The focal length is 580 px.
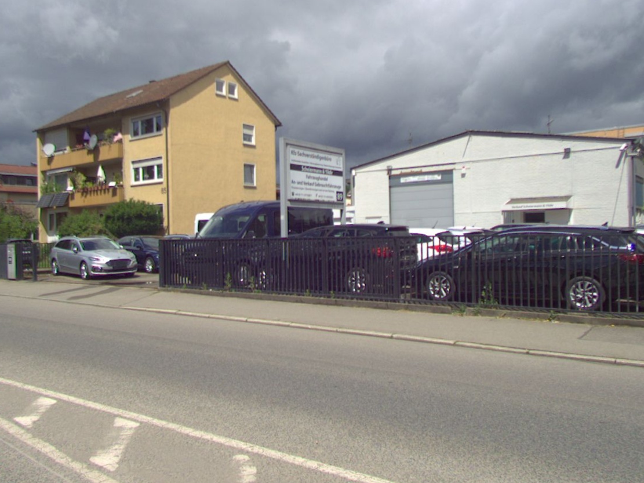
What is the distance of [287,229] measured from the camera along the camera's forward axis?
540 inches

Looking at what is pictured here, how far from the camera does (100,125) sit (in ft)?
125

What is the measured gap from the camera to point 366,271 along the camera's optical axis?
42.5ft

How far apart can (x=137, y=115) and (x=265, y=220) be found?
21.3 meters

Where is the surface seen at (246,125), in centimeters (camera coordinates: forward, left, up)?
(3843, 510, 757)

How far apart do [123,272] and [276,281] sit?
8.70 m

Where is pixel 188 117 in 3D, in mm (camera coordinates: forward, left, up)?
(34146, 8046, 7248)

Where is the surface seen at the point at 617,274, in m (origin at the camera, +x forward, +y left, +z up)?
(9.72, -4.75, -0.52)

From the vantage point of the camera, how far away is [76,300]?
14872 mm

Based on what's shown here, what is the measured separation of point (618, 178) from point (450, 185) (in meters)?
8.24

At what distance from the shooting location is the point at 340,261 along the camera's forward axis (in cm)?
1233

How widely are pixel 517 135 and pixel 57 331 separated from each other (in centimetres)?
2649

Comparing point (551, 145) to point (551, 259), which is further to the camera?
point (551, 145)

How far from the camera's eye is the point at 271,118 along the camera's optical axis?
1595 inches

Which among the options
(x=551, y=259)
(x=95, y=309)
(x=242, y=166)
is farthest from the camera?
(x=242, y=166)

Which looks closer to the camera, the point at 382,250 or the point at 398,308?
the point at 398,308

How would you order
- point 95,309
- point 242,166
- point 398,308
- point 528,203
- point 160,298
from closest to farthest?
point 398,308 → point 95,309 → point 160,298 → point 528,203 → point 242,166

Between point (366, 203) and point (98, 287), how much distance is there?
828 inches

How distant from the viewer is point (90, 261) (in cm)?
1939

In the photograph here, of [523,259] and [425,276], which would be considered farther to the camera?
[425,276]

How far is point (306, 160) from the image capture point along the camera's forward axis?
14.4 m

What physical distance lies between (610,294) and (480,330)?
268cm

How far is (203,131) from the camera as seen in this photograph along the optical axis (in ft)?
115
